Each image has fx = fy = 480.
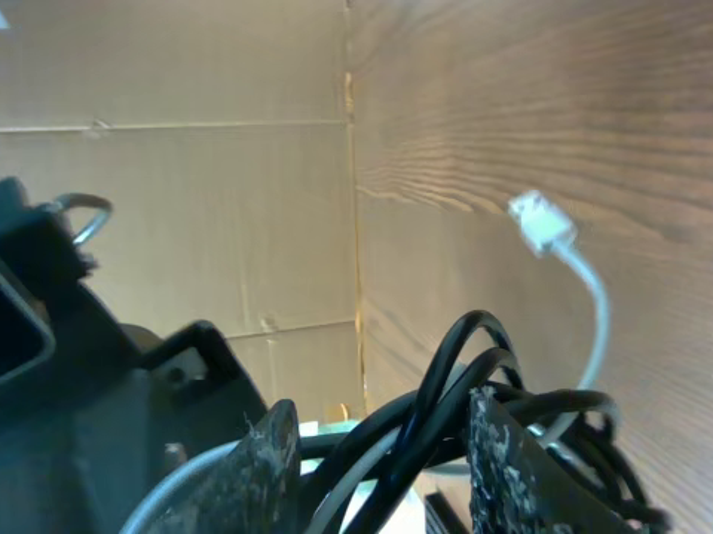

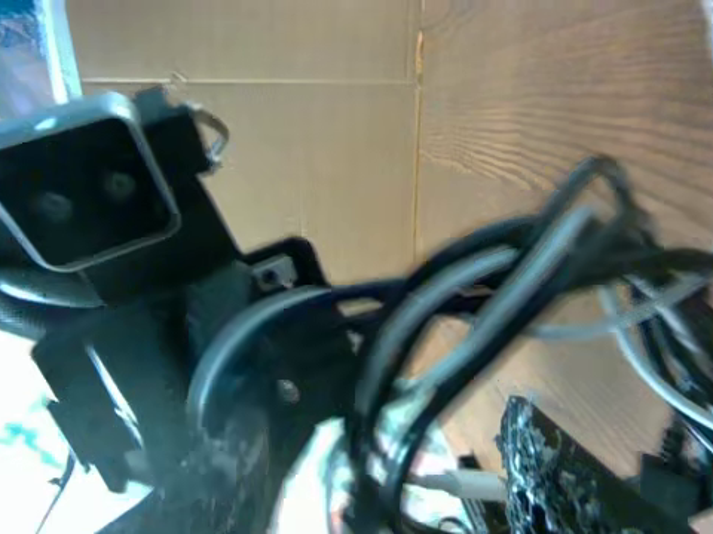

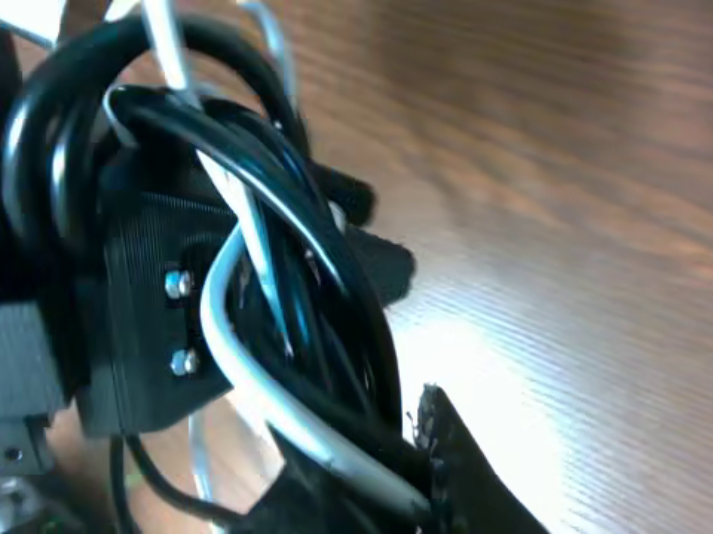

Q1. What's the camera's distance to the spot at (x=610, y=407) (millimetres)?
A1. approx. 245 mm

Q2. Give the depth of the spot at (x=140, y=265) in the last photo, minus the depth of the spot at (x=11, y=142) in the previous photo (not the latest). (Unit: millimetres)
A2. -20 mm

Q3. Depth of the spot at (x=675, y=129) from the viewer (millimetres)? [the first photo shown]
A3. approx. 251 mm

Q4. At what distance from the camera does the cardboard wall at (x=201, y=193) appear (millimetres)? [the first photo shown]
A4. approx. 837 mm

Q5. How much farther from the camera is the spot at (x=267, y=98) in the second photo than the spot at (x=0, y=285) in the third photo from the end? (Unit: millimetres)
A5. 716 mm

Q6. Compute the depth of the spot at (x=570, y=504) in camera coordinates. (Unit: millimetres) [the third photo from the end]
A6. approx. 61 mm

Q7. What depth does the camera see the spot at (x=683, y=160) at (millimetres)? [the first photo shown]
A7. approx. 248 mm

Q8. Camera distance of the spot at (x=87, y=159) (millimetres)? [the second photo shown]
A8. approx. 135 mm

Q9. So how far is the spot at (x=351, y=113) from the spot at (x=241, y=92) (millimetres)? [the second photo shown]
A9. approx. 192 mm

